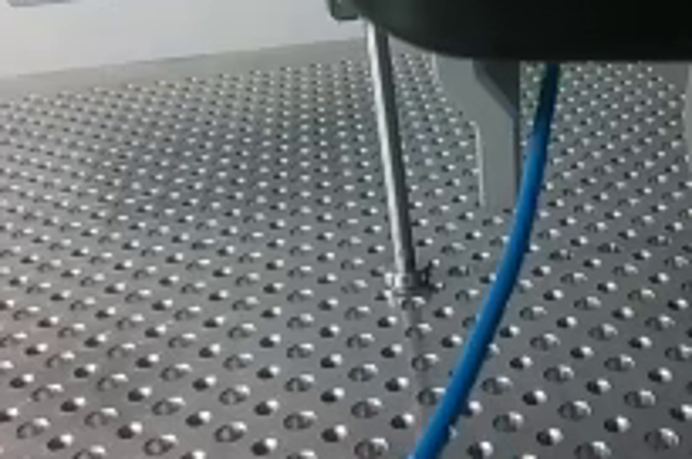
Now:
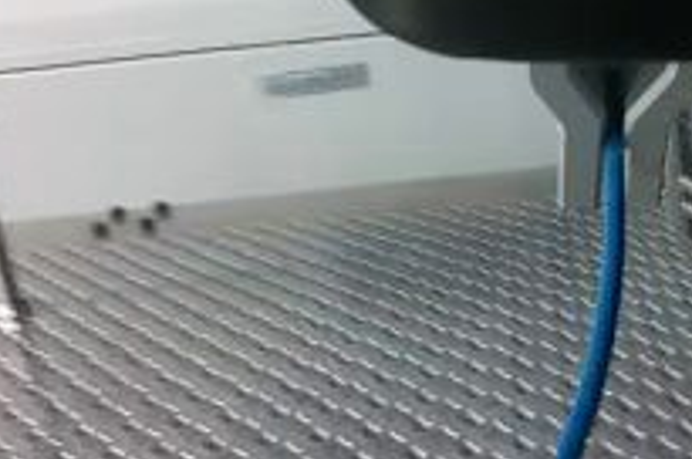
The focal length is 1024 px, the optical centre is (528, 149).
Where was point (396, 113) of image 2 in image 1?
[152, 21]
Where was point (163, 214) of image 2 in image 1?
out of view
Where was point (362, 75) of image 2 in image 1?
out of view
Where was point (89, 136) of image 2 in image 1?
out of view
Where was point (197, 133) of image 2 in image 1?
out of view
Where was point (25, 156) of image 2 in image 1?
out of view
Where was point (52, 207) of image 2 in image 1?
out of view
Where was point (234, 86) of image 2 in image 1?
out of view
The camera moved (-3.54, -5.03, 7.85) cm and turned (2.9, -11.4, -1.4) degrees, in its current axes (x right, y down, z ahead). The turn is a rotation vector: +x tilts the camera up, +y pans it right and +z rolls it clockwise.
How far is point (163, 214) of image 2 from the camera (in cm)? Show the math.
In image 1: out of view, so can't triangulate
Estimated depth ~ 67.6 cm
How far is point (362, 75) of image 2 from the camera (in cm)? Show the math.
In image 1: out of view, so can't triangulate
Estimated depth ~ 112.8 cm
